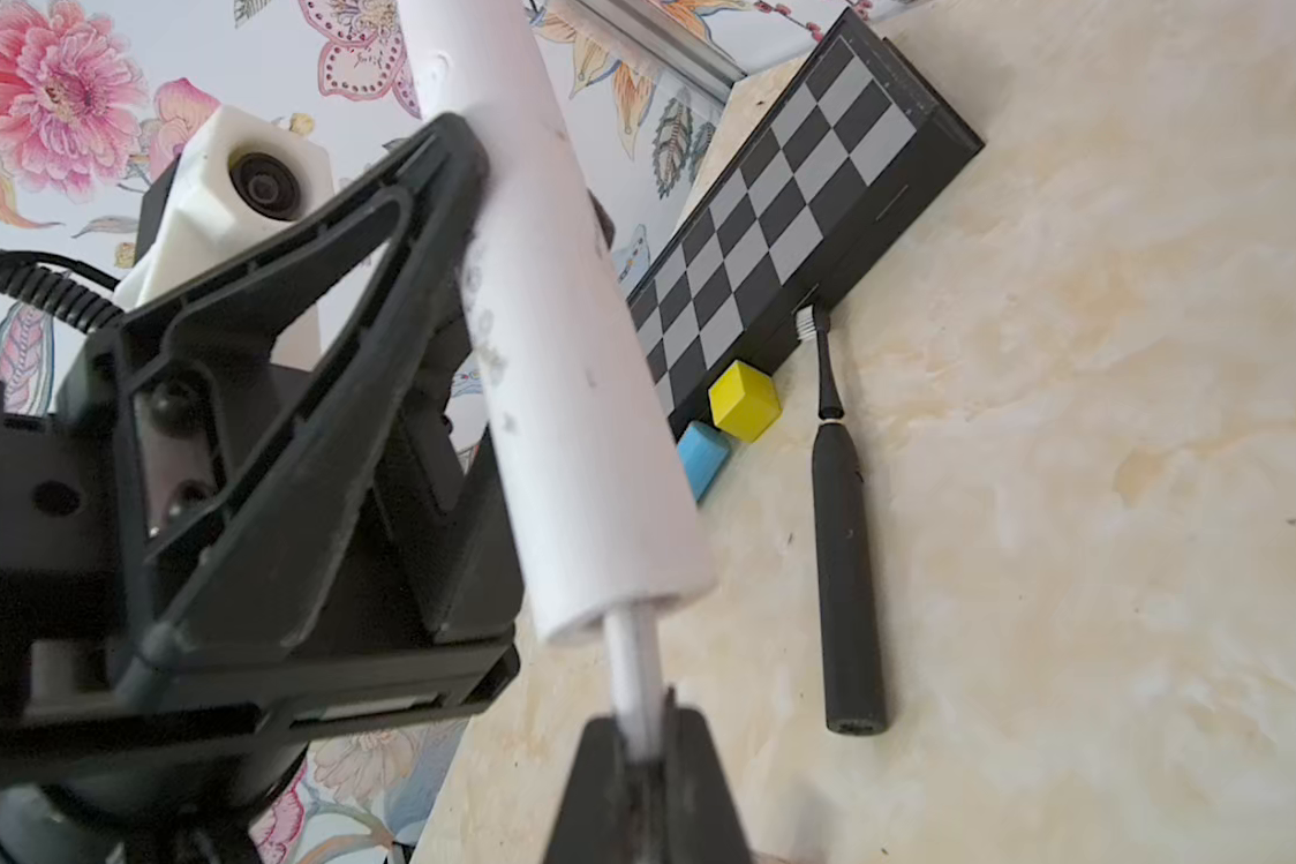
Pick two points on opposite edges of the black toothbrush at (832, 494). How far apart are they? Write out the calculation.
Real size ≈ 21.0 cm
Edges: (812, 305), (859, 735)
Apparent size = √((859 − 812)² + (735 − 305)²) = 433 px
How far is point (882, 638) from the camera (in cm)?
33.4
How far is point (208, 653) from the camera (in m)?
0.10
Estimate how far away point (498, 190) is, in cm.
11.3
